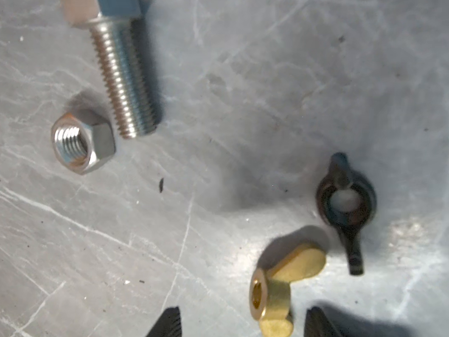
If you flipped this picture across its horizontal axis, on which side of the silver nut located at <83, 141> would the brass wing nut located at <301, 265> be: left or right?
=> Right
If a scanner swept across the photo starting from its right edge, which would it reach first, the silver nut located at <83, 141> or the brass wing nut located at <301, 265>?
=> The brass wing nut
